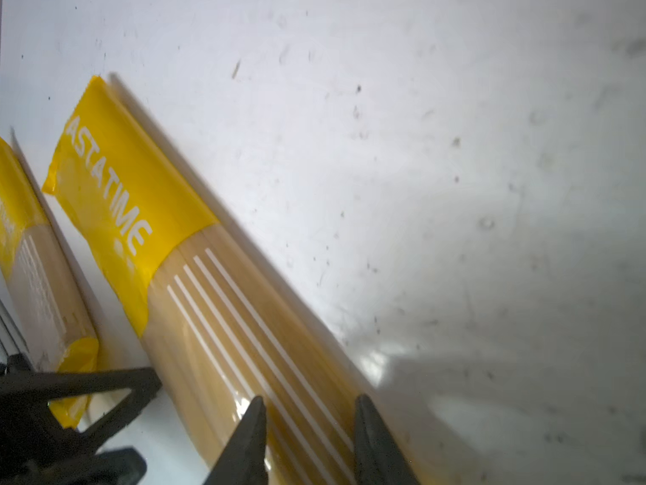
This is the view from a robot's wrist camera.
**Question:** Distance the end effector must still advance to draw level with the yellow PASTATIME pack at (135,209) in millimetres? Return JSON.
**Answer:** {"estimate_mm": 73}

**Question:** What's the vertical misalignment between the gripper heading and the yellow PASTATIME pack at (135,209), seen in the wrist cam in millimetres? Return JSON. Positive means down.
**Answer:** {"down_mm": -39}

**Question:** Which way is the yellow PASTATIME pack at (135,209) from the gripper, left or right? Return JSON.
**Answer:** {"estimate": "left"}

